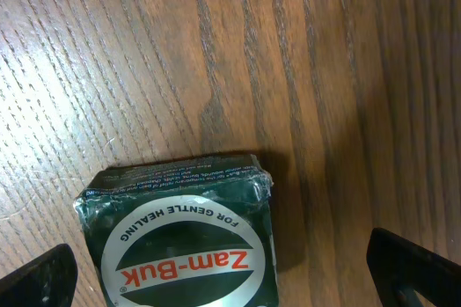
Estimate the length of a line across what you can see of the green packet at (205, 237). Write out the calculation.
True size ~ 6.2 cm
Edge pixels: (87, 244), (271, 234)
Size in the image = sqrt((271 - 87)**2 + (244 - 234)**2) = 184 px
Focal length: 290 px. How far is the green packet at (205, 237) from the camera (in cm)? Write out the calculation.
Depth = focal length * true size / size in the image = 290 * 6.2 / 184 = 9.8 cm
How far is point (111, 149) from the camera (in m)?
0.112
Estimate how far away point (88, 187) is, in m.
0.097
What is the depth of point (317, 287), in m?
0.140
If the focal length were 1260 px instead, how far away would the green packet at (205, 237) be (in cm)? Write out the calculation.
Depth = focal length * true size / size in the image = 1260 * 6.2 / 184 = 42.5 cm
